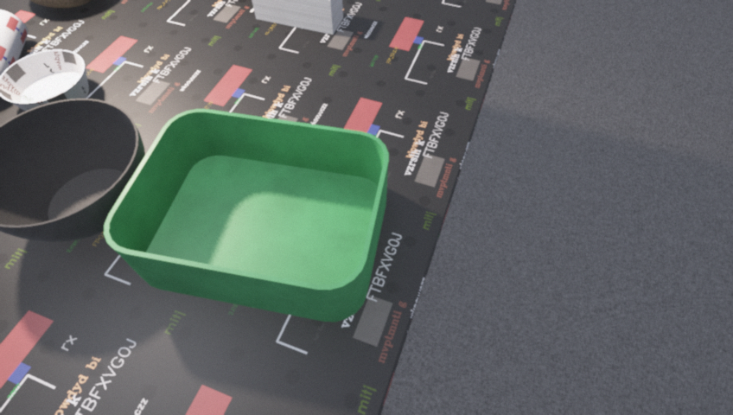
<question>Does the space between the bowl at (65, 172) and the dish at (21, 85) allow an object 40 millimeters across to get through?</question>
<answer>Yes.</answer>
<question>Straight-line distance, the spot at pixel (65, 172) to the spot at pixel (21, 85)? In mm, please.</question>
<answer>188 millimeters.</answer>
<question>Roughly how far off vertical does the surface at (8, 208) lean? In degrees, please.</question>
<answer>29 deg.</answer>
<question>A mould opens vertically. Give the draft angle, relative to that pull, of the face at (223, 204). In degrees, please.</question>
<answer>90 deg.</answer>
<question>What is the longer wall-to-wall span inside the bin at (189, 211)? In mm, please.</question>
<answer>231 millimeters.</answer>
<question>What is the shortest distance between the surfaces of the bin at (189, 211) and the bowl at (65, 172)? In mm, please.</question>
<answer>5 millimeters.</answer>
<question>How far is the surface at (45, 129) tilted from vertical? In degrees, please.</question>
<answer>16 deg.</answer>
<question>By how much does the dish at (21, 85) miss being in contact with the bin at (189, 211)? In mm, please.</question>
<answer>193 millimeters.</answer>
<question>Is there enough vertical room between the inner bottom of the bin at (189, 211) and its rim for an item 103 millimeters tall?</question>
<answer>No.</answer>
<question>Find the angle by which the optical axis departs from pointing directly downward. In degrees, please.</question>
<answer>34 deg.</answer>
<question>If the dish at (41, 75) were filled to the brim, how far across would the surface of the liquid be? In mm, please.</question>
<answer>102 millimeters.</answer>
